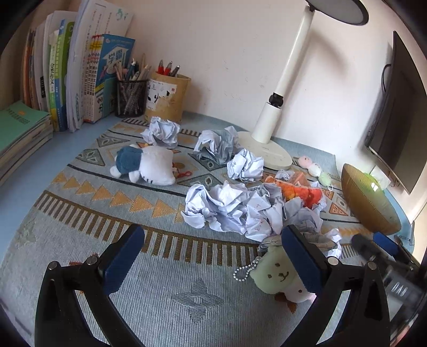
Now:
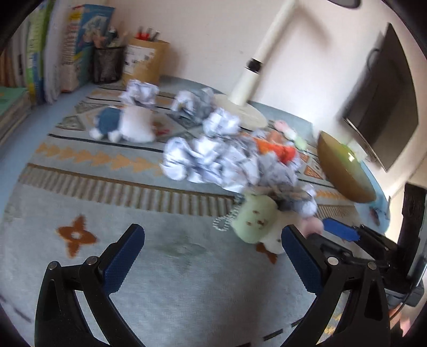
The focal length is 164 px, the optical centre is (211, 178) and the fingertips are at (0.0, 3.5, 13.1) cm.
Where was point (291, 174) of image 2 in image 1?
[317, 219]
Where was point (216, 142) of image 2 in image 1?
[238, 189]
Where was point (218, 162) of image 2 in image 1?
[241, 209]
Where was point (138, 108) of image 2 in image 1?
[159, 148]
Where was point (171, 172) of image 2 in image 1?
[191, 221]
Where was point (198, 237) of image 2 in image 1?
[216, 287]
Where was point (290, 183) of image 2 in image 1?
[315, 229]
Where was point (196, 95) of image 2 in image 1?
[219, 135]
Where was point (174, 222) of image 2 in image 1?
[192, 271]
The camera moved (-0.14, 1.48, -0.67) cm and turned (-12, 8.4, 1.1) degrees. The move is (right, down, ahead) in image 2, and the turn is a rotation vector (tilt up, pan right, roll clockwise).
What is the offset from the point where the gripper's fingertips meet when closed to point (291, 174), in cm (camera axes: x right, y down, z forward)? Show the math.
Same point in image 1: (317, 219)
Lens distortion: too large to triangulate
Estimated depth ≈ 19.1 cm
Right of the camera ≈ 10.1 cm
Down from the camera ≈ -0.5 cm
Offset = (right, down, depth) − fingertips = (10.1, -0.5, 19.1) − (0.0, 3.5, 13.1) = (10.1, -4.0, 6.0) cm
Between the fingers? no
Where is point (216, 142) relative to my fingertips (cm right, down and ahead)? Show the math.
Same point in image 1: (238, 189)
Lens distortion: too large to triangulate
Estimated depth ≈ 17.0 cm
Right of the camera = (x − centre x) × depth ÷ focal length = (216 − 211) × 17.0 ÷ 164 = 0.5 cm
Down from the camera = (y − centre y) × depth ÷ focal length = (142 − 178) × 17.0 ÷ 164 = -3.7 cm
Offset = (right, down, depth) − fingertips = (0.5, -3.7, 17.0) − (0.0, 3.5, 13.1) = (0.5, -7.2, 3.9) cm
Between the fingers? no
